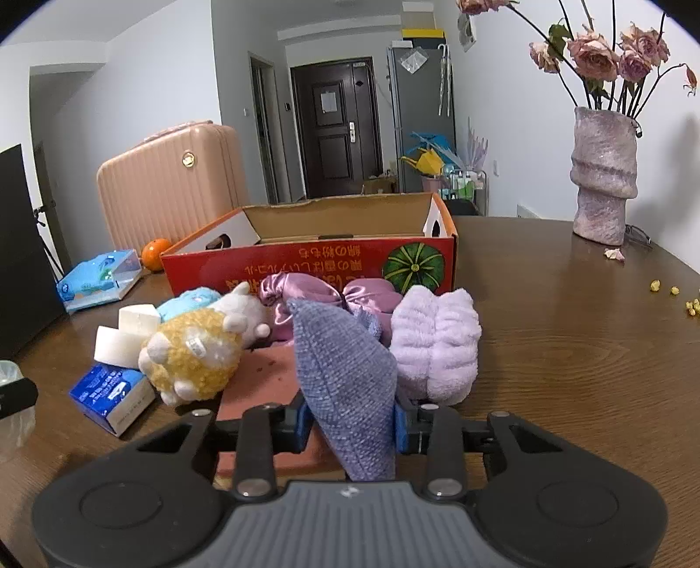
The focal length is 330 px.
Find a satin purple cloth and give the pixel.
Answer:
(297,293)

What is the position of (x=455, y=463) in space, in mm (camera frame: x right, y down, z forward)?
(23, 33, 65)

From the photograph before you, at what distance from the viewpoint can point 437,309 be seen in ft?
0.733

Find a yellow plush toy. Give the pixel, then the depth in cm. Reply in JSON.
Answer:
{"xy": [193, 354], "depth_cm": 16.6}

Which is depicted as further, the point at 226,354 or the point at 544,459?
the point at 226,354

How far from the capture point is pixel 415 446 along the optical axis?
9.3 cm

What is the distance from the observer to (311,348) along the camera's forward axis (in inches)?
3.88

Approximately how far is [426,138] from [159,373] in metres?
2.767

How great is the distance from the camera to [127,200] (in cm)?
50.6

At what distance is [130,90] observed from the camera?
2.034 metres

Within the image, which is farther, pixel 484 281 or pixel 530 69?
pixel 530 69

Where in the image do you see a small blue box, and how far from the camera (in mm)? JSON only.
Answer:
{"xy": [113, 397], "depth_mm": 196}

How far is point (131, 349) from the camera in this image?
0.753 ft

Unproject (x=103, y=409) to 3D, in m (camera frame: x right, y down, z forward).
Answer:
(-0.186, 0.070, 0.185)

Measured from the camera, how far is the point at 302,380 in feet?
0.333

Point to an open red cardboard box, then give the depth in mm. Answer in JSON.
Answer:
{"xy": [306, 262], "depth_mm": 309}

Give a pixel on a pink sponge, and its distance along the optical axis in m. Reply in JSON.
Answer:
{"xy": [267, 385], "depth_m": 0.191}

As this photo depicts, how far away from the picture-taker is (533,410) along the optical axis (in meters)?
0.189

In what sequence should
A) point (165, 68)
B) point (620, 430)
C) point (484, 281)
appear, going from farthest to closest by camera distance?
point (165, 68)
point (484, 281)
point (620, 430)

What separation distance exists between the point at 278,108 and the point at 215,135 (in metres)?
3.780

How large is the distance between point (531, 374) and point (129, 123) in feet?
11.870

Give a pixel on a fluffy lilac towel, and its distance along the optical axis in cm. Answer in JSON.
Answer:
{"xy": [434, 345], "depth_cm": 19.7}

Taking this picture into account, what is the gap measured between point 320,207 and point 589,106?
19.92 inches
